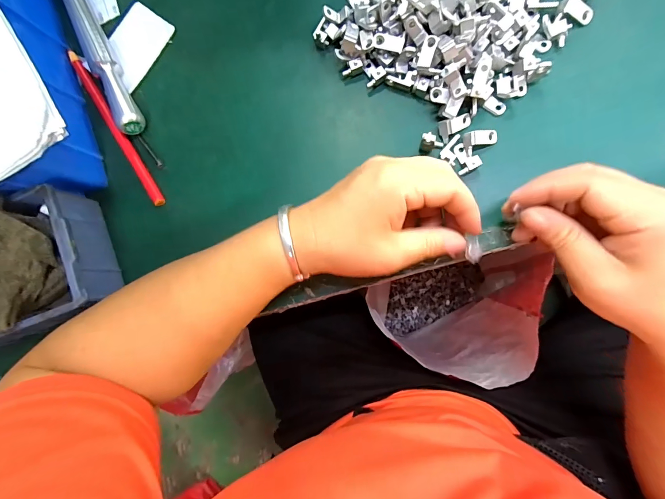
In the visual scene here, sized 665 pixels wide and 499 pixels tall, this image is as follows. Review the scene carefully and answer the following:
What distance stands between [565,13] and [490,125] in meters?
0.094

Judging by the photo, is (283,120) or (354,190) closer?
(354,190)

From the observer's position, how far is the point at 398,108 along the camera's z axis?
263 millimetres

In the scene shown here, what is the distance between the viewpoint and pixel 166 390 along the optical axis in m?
0.215

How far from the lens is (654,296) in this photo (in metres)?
0.172

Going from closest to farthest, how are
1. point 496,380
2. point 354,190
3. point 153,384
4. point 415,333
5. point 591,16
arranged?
point 354,190 → point 153,384 → point 591,16 → point 496,380 → point 415,333

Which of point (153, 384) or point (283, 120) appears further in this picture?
point (283, 120)

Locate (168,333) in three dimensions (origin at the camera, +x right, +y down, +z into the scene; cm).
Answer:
(-10.5, 5.4, 20.8)

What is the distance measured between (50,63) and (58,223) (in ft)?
0.510

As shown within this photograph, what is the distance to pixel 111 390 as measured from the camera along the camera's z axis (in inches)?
7.64

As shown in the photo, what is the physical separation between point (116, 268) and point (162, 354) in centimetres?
11.4

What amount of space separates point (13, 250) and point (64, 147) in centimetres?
8.6

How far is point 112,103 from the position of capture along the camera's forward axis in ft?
0.894

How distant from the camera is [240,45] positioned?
0.278m

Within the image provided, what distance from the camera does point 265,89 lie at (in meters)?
0.275

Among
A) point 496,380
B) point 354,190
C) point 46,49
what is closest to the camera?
point 354,190

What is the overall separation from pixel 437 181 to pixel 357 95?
0.412 ft

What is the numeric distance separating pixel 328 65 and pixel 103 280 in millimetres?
249

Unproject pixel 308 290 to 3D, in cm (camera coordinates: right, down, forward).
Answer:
(-1.9, 3.3, 26.1)

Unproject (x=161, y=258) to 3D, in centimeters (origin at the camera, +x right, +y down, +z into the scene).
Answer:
(-14.8, 0.8, 28.2)

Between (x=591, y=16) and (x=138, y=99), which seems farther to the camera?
(x=138, y=99)

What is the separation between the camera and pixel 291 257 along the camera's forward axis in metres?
0.200

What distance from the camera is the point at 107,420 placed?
17.7cm
